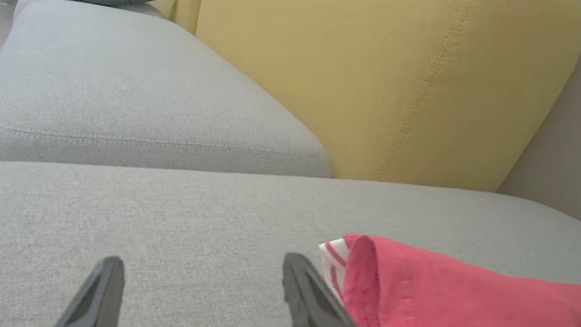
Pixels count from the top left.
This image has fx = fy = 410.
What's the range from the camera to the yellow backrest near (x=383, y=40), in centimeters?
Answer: Approx. 71.6 centimeters
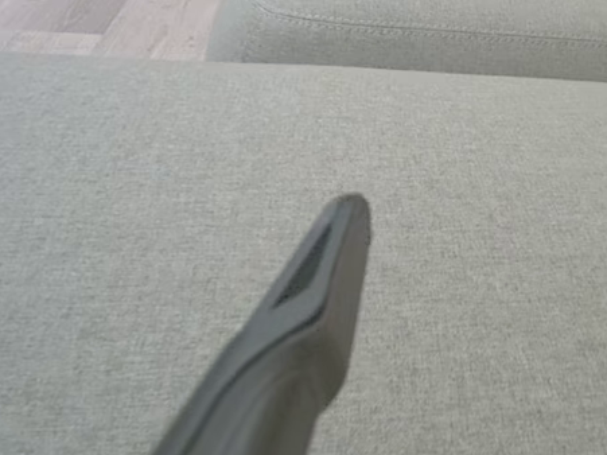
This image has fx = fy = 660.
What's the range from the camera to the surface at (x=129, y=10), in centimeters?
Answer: Approx. 132.3 centimeters
